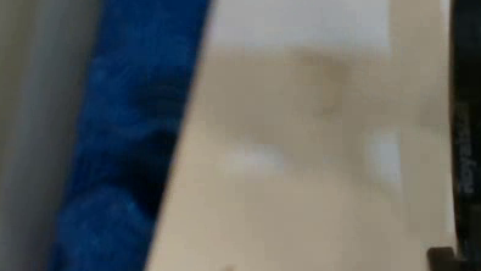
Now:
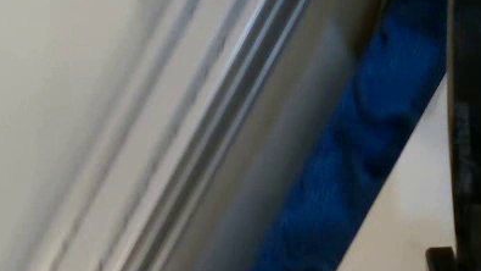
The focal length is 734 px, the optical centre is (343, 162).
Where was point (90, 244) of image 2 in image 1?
out of view
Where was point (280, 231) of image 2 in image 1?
[100, 94]
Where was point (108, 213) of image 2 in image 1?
out of view
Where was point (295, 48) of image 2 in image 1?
out of view
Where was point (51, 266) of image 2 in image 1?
out of view
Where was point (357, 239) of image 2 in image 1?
[203, 81]
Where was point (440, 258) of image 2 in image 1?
on the gripper
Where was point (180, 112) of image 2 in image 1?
out of view
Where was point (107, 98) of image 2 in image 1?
out of view
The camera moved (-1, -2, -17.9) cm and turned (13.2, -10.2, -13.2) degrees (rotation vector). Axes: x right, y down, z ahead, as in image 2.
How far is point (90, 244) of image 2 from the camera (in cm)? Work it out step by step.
Same point in image 1: out of view, so can't triangulate
Depth by eye: about 47.3 cm
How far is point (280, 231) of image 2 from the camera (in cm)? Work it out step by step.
Same point in image 1: (100, 94)
Lens distortion: small
Without the rotation = (100, 94) rotated by (-13.2, 10.2, 13.2) degrees = (240, 225)
Disparity in x = 240 - 280 = -40 px
Pixels from centre = 240 - 343 = -103 px
Depth = (focal length * move right - pixels from centre * move ahead) / disparity = (734 * (-1) - (-103) * (-17.9)) / (-40) = (-734 - 1843.7) / (-40) = -2577.7 / (-40) = 64.4 cm
